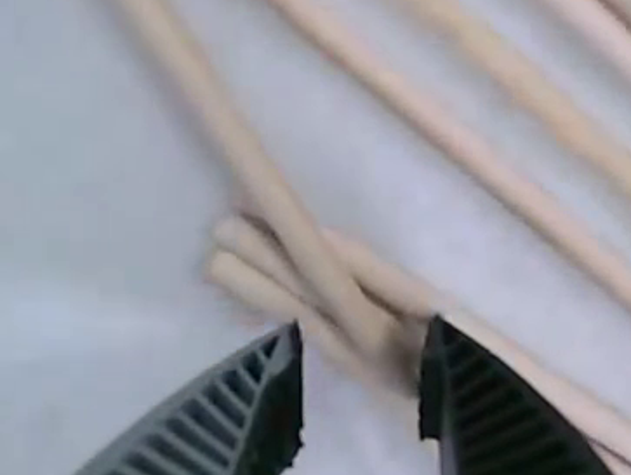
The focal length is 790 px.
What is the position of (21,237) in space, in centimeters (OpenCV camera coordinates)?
(-5.1, 0.0, 13.8)

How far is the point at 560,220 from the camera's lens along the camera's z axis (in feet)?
0.43

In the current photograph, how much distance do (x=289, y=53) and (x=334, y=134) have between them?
0.050ft

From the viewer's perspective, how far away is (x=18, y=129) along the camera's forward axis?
0.416 feet

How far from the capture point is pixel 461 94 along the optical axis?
0.405 feet

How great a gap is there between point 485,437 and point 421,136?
4.9cm

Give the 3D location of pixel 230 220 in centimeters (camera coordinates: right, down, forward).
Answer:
(-1.5, -0.3, 13.5)

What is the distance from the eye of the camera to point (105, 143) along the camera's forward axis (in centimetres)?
12.8

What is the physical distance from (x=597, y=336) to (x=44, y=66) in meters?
0.11

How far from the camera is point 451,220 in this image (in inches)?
5.32

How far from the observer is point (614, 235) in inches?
5.33

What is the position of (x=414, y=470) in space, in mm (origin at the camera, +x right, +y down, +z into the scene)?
(20, 47, 162)

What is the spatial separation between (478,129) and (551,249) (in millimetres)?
27

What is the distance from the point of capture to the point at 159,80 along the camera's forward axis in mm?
122

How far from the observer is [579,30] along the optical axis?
0.382 feet

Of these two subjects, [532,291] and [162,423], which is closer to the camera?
[162,423]

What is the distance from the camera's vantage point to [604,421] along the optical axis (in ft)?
0.49

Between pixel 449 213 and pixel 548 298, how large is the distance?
2.6 cm

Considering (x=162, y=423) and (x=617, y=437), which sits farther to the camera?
(x=617, y=437)

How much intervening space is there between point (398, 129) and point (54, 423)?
0.09 meters
